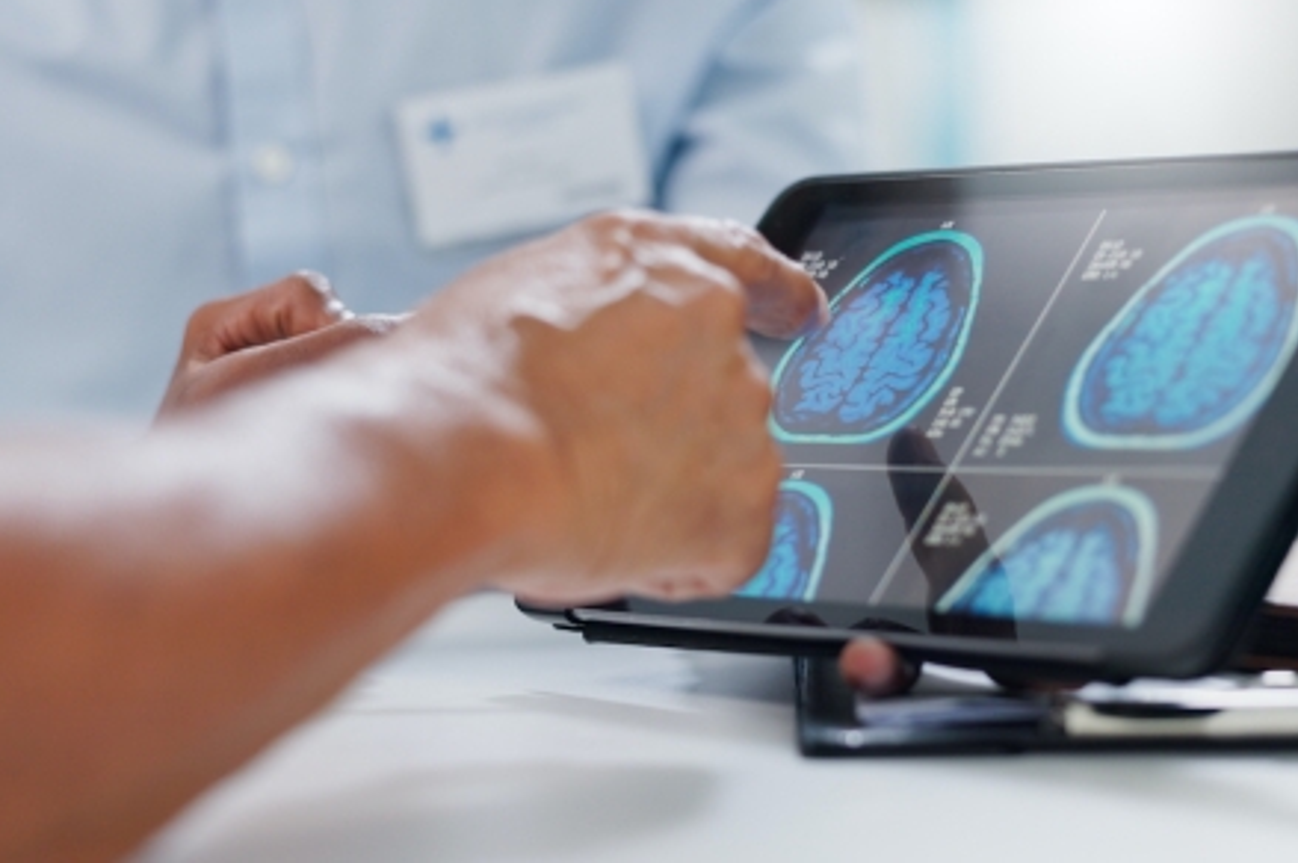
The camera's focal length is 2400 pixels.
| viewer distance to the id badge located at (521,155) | 0.845 m |
